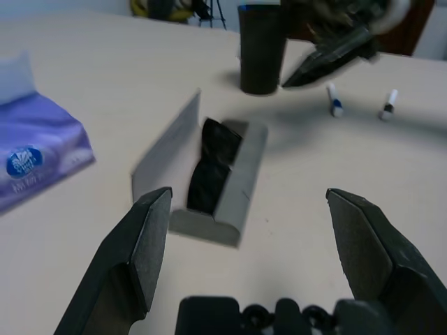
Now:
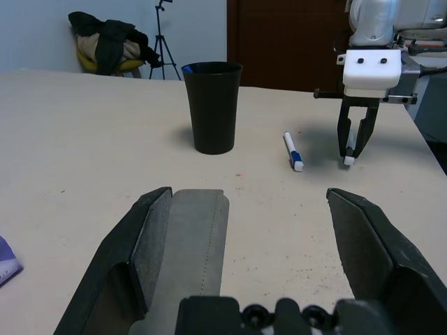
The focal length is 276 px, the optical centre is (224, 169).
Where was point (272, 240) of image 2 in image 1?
[302, 168]
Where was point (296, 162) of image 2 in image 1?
[336, 109]
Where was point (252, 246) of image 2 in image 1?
[284, 170]
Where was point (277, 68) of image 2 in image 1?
hidden
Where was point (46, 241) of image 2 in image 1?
[110, 147]
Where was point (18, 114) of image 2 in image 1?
[81, 49]
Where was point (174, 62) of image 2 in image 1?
[224, 17]
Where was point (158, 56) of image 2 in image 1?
[207, 8]
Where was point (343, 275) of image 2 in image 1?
hidden
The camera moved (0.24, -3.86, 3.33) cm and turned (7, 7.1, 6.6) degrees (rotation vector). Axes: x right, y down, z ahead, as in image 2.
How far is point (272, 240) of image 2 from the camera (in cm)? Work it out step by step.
Same point in image 1: (302, 168)
Lens distortion: small
Without the rotation = (302, 168) rotated by (-7, -7.1, -6.6) degrees = (268, 195)
Parallax in y = 195 - 240 = -45 px
Pixels from centre = 195 - 169 = 26 px
Depth = (focal length · move down - pixels from centre · move ahead) / parallax = (276 · (-3.86) - 26 · 3.33) / (-45) = (-1065.36 - 86.58) / (-45) = -1151.94 / (-45) = 25.6 cm
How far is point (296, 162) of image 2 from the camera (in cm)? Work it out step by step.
Same point in image 1: (336, 109)
Lens distortion: small
Without the rotation = (336, 109) rotated by (-7, -7.1, -6.6) degrees = (291, 135)
Parallax in y = 135 - 162 = -27 px
Pixels from centre = 135 - 169 = -34 px
Depth = (focal length · move down - pixels from centre · move ahead) / parallax = (276 · (-3.86) - (-34) · 3.33) / (-27) = (-1065.36 - (-113.22)) / (-27) = -952.14 / (-27) = 35.3 cm
